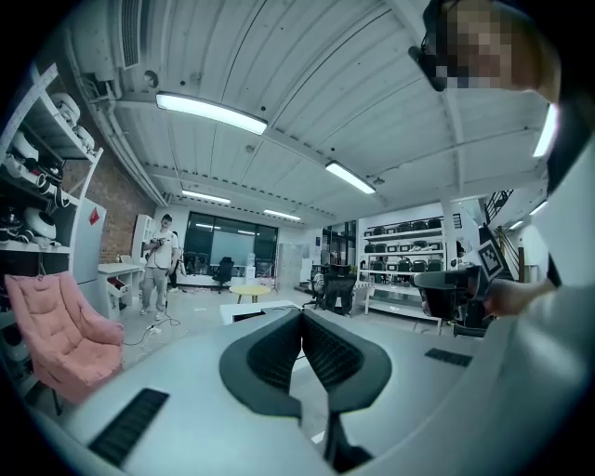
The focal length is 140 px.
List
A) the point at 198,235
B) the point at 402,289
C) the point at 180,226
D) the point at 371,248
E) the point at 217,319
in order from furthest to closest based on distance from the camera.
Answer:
the point at 198,235
the point at 180,226
the point at 371,248
the point at 402,289
the point at 217,319

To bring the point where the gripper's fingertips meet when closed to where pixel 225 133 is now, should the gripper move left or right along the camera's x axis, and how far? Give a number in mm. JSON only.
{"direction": "left", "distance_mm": 1135}

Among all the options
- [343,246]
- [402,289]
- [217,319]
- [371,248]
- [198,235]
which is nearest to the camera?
[217,319]

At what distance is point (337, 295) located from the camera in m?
2.14

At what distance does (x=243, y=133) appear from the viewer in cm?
170.4

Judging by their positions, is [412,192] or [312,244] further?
[312,244]

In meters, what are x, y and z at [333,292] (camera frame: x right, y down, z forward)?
(0.529, 0.862, 2.164)

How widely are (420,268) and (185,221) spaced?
681.6cm

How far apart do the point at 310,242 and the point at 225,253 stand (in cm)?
341.3

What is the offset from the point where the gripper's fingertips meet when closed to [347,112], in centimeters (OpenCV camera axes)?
(55.2, -158.7, 118.9)

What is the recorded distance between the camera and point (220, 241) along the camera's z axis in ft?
15.84

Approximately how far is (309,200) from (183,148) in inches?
127.31

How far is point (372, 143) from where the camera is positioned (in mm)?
1727

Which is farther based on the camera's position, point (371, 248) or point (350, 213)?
point (350, 213)

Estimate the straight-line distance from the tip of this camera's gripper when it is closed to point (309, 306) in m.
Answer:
3.79

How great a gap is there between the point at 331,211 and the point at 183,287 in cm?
554.4

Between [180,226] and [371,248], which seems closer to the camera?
[371,248]

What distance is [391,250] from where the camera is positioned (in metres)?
2.94

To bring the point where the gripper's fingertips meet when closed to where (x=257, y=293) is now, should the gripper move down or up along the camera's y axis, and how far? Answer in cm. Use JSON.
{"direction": "down", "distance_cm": 67.4}

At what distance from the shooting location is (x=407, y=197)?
301.7 centimetres

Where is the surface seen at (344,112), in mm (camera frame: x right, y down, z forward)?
(527, -1534, 1305)

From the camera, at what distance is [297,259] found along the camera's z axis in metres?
5.76

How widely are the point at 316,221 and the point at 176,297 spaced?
16.474 ft

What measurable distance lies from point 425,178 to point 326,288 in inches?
116.51

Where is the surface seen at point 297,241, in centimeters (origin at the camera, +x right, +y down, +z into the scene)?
(-11.0, 8.3, 588.3)

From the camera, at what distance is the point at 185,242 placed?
414.0 centimetres

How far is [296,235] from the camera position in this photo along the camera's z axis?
19.307ft
